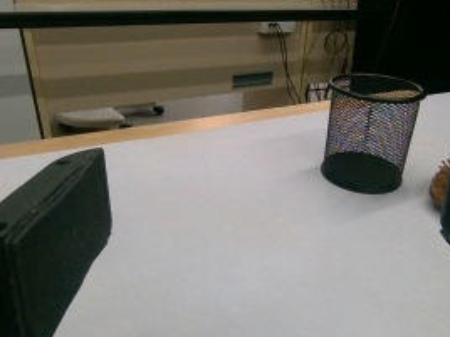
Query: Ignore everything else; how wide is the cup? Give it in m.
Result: 0.077 m.
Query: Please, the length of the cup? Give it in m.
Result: 0.126 m.
